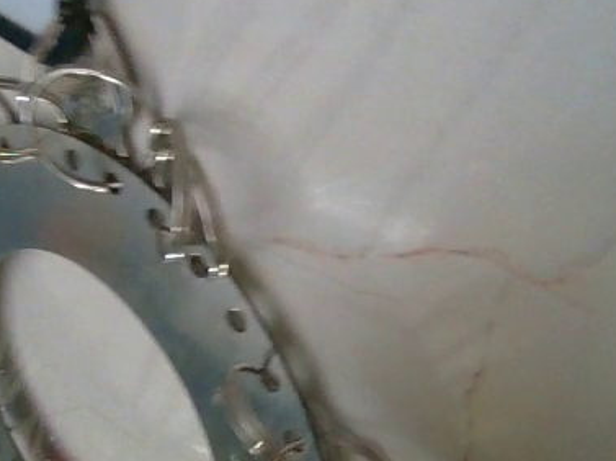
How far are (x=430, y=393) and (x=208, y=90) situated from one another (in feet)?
0.18

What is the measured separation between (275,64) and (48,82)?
0.05 m

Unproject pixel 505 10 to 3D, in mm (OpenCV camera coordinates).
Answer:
(20, -23, 69)

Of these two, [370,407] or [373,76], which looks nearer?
[373,76]

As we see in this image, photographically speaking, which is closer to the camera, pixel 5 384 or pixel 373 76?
pixel 373 76

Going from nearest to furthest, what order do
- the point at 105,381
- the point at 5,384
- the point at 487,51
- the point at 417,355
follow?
1. the point at 487,51
2. the point at 417,355
3. the point at 105,381
4. the point at 5,384

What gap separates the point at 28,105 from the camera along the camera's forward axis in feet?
0.40

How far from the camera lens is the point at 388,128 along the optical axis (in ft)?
0.27

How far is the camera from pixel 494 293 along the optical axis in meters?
0.08

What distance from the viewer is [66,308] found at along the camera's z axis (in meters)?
0.15

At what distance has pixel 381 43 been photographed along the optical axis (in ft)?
0.26

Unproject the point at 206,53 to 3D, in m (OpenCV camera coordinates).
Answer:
(-0.015, -0.026, 0.094)

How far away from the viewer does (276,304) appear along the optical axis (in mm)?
104

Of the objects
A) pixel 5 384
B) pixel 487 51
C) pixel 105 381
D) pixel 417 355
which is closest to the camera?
pixel 487 51

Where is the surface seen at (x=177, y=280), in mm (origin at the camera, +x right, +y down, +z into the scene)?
(-23, 9, 113)

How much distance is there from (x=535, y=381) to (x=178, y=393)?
0.08 m

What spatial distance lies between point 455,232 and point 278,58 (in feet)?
0.11

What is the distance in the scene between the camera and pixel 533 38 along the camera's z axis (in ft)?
0.22

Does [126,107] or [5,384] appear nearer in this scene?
[126,107]

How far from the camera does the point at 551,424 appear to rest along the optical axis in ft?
0.27

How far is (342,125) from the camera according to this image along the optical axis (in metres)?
0.09

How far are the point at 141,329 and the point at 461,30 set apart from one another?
3.49 inches
